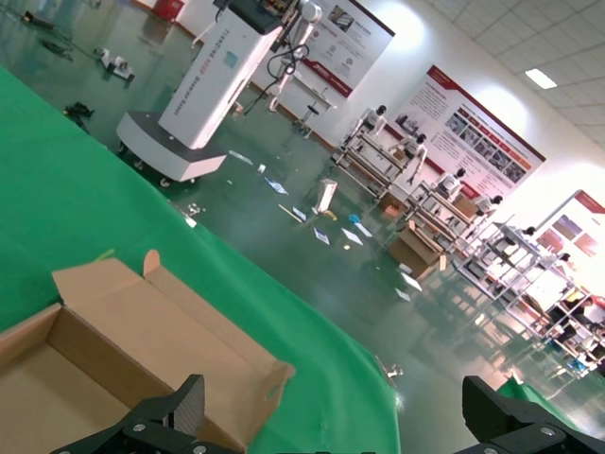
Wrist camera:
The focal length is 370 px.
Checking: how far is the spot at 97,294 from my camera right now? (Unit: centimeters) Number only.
42.5
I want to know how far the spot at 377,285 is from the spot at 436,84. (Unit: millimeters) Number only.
5214
